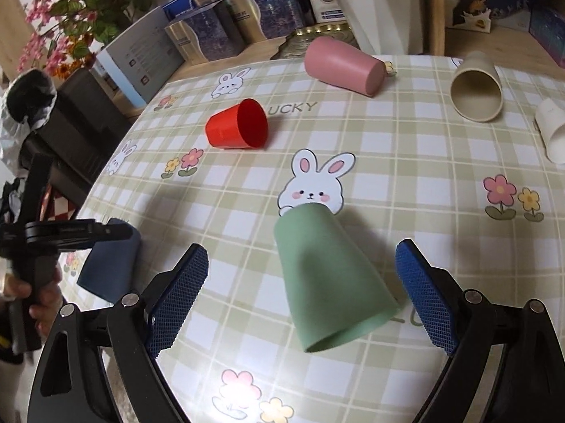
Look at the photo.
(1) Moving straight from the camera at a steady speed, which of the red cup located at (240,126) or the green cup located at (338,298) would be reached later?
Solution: The red cup.
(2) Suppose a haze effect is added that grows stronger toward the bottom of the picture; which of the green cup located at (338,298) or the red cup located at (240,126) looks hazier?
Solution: The green cup.
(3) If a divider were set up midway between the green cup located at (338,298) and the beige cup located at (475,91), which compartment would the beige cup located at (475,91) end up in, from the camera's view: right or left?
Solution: Right.
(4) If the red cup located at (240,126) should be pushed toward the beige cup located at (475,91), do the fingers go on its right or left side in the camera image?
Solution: Left.
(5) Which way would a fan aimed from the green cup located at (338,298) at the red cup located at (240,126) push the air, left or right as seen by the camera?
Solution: Left.
